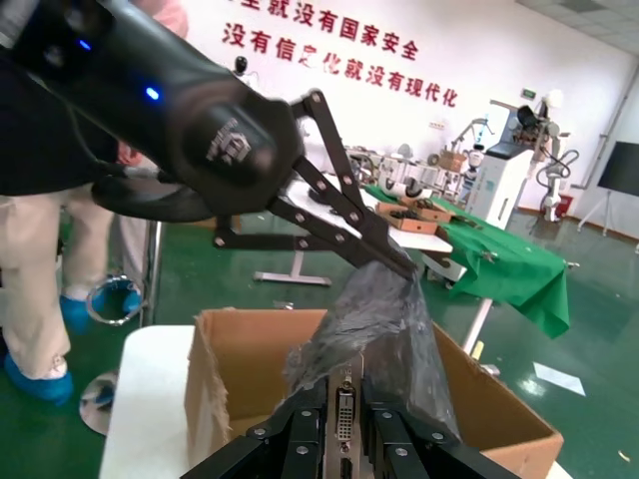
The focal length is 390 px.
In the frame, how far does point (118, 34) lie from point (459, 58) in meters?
7.863

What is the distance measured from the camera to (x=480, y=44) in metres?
6.934

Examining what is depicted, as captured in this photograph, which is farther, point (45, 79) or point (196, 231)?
point (196, 231)

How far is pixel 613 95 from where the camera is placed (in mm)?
7830

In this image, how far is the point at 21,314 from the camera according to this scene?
3.918 feet

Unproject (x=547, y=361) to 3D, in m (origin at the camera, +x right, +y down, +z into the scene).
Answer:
(1.414, 0.751, 2.424)

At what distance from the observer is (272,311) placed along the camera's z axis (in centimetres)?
47.5

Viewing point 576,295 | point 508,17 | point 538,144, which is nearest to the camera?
point 538,144

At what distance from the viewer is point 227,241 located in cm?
24.7

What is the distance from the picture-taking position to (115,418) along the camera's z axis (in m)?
0.476

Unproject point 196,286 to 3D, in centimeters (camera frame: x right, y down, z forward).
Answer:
(-74.4, 26.8, 232.2)

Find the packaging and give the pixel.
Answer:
[384, 319]

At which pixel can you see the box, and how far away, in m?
[241,370], 0.487 m

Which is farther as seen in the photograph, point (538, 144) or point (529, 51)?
point (529, 51)

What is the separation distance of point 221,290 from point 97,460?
4.062 feet

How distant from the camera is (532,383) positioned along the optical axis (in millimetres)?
2138

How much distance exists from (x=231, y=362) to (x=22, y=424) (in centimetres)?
118.2

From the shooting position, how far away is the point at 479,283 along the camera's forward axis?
5.501 feet

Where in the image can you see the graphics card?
(344, 413)

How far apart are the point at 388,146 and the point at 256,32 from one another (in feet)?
9.545
